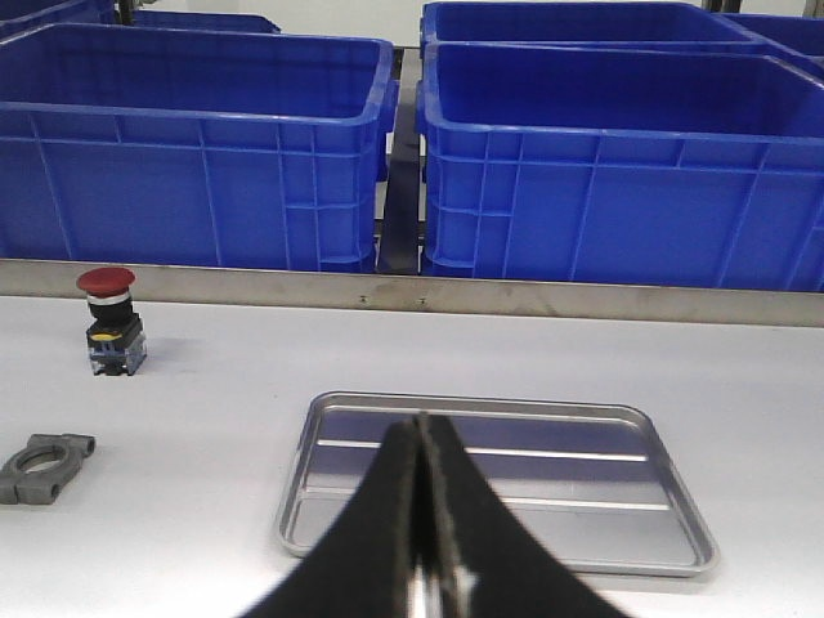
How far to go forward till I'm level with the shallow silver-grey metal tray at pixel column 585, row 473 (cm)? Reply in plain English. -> Moving straight along its axis, the tool tip reaches the level of the shallow silver-grey metal tray at pixel column 585, row 473 after 23.8 cm.
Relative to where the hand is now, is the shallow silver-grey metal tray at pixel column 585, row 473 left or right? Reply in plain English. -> From the hand's current position, the shallow silver-grey metal tray at pixel column 585, row 473 is to the right.
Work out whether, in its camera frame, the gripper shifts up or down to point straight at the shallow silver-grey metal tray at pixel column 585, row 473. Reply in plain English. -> To point right at the shallow silver-grey metal tray at pixel column 585, row 473, the image-frame shift for the gripper is down.
